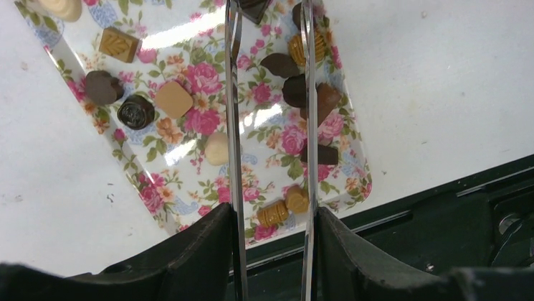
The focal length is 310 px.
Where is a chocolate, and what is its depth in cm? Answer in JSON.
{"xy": [135, 111], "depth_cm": 26.0}
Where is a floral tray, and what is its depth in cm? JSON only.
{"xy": [180, 183], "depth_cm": 30.4}
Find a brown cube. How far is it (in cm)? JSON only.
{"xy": [118, 46], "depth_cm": 23.6}
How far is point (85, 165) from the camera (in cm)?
29.0
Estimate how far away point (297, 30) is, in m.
0.26
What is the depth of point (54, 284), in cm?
3.9
